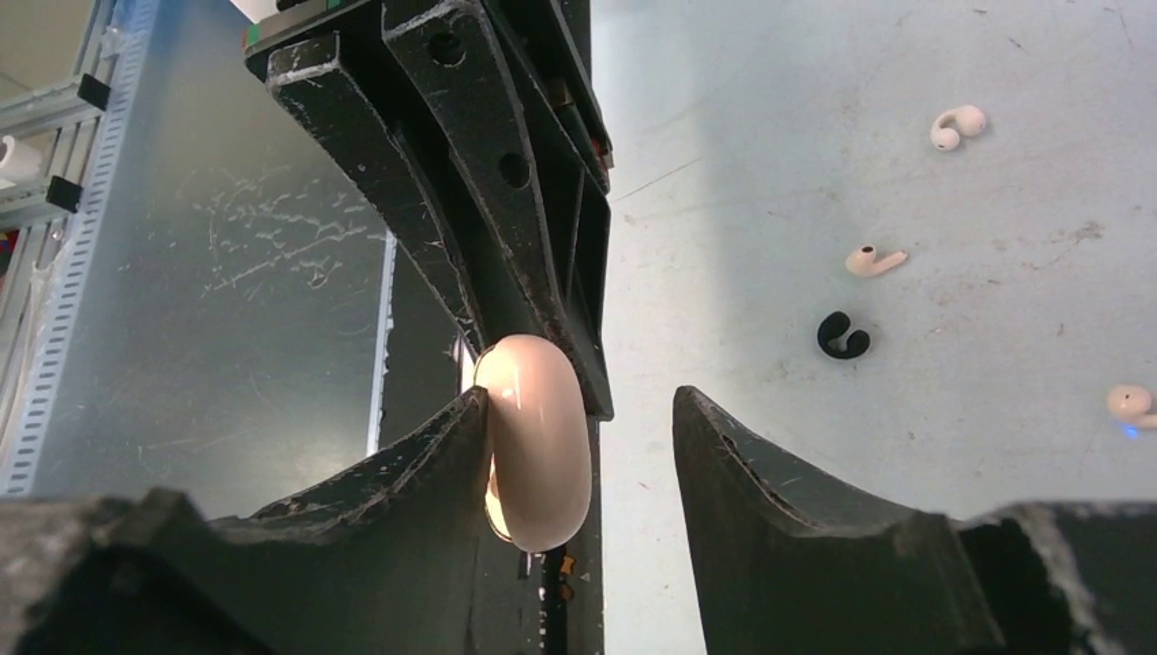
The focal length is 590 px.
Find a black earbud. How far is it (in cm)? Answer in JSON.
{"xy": [837, 321], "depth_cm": 31.8}
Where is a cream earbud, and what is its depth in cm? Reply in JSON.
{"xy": [861, 262], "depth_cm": 32.0}
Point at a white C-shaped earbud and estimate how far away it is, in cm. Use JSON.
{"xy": [970, 119], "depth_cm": 32.4}
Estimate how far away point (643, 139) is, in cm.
40.1
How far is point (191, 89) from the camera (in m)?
0.582
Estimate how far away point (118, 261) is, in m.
0.538
